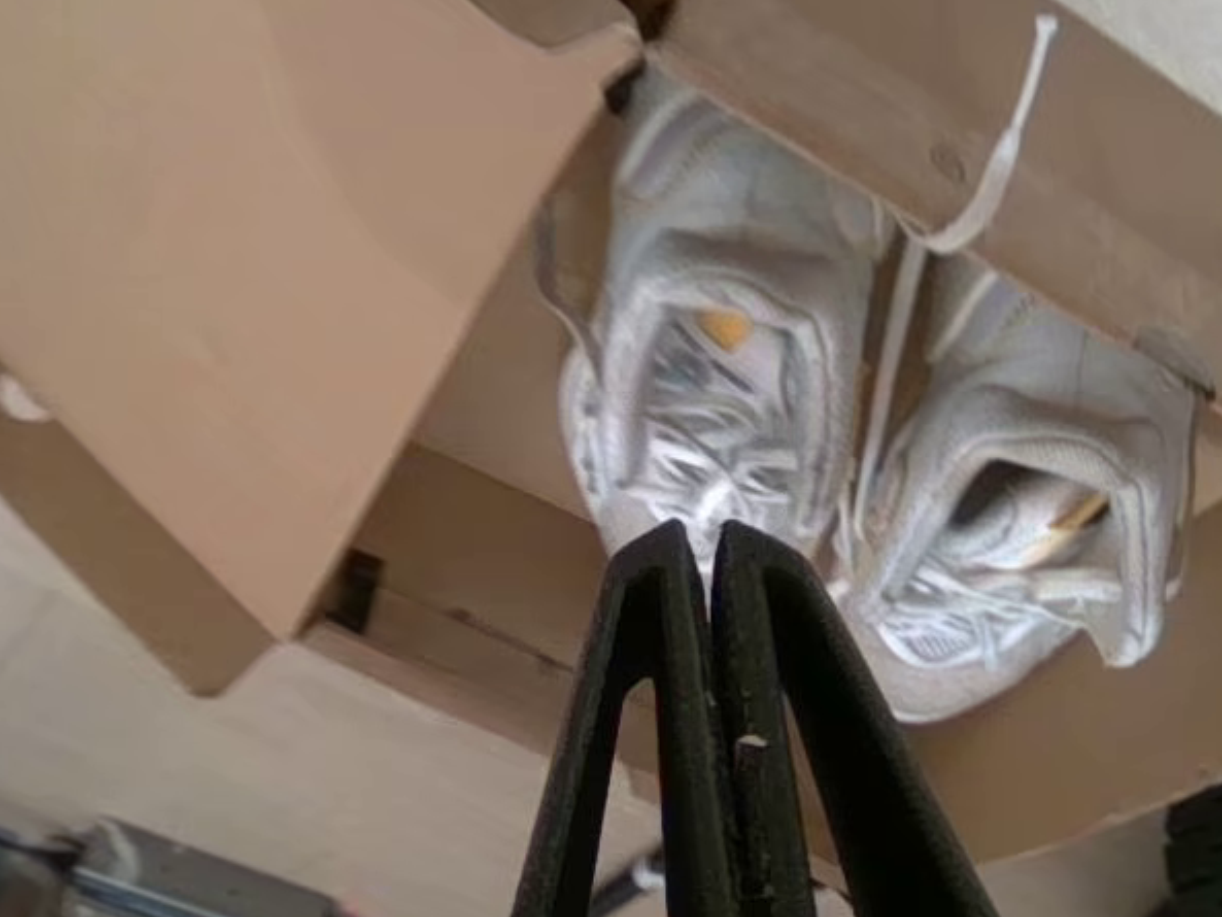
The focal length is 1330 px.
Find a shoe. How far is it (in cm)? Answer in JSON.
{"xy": [977, 578], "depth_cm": 46.2}
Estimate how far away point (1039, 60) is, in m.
0.378
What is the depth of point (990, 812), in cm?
56.8
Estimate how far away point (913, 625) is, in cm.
51.3
